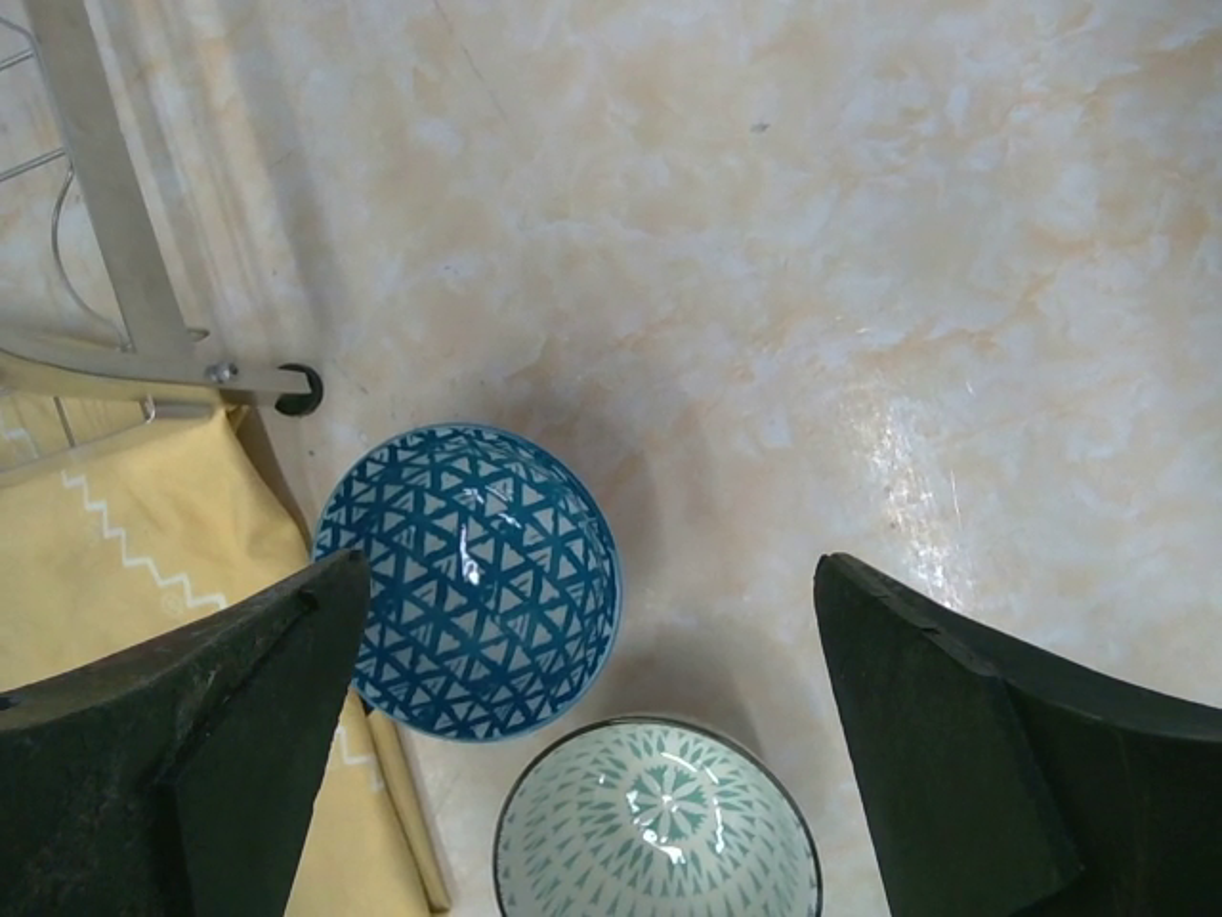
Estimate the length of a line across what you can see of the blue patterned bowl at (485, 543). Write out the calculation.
Physical size ≈ 11.4 cm
Opposite edges: (426, 428), (521, 733)
Apparent size = √((521 - 426)² + (733 - 428)²) = 319 px
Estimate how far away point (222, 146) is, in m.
0.333
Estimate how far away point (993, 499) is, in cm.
29.0
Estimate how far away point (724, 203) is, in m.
0.299
